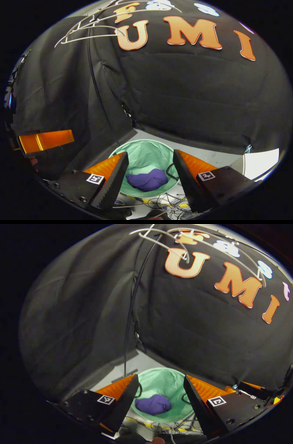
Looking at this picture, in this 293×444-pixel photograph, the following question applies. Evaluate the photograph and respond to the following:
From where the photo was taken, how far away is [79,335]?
64.9cm

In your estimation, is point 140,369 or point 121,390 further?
point 140,369

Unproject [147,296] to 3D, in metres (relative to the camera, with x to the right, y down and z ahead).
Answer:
(-0.001, -0.416, 0.907)

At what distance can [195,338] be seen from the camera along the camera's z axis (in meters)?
0.799

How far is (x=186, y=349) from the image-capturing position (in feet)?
2.991

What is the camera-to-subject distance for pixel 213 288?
0.515 metres

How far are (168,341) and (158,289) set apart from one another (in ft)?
1.918

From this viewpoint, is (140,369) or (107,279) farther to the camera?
(140,369)

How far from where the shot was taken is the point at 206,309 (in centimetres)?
62.8

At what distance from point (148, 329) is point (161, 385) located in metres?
0.659

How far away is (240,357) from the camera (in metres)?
0.578

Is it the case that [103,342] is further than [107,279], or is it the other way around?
[103,342]

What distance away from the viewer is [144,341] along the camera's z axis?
119.7 centimetres

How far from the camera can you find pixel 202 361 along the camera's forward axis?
2.835ft

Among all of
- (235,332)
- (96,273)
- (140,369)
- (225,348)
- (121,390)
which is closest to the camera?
(121,390)

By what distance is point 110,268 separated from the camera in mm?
540

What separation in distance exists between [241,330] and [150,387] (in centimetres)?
89.8

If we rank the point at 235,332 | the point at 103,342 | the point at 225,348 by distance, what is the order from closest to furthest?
the point at 235,332, the point at 225,348, the point at 103,342

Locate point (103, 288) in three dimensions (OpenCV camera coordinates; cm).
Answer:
(-34.5, -39.2, 62.8)

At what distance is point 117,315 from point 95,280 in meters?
0.456

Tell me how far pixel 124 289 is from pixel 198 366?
1.194 meters

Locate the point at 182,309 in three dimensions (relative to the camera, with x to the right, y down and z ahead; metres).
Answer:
(0.290, -0.233, 0.751)

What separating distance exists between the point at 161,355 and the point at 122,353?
0.483 m
